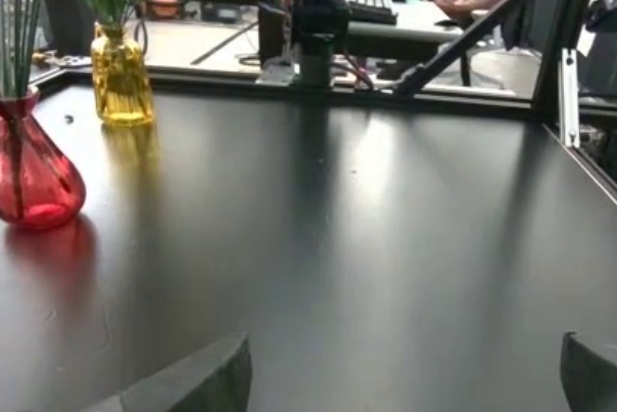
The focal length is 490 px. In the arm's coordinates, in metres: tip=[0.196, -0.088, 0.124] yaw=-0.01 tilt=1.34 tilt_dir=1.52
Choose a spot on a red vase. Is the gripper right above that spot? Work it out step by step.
Red vase: at (31, 177)
Going straight down, the gripper lands: below the image
Error right in the image: about -0.253 m
Error up in the image: about 0.268 m
Image right, in the arm's axes = (cos(yaw), sin(yaw)) = (cos(-0.01), sin(-0.01)) = (1.000, -0.010)
Image up, in the arm's axes = (-sin(yaw), cos(yaw)) = (0.010, 1.000)
Move = error right * image right + error up * image up = -0.253 * (1.000, -0.010) + 0.268 * (0.010, 1.000) = (-0.250, 0.271) m
Goal = tip + move = (0.196, -0.088) + (-0.250, 0.271) = (-0.054, 0.183) m
Distance to move = sqrt((-0.250)^2 + 0.271^2) = 0.369 m
Lined up (within 0.02 m)? 0.369 >= 0.02, so no
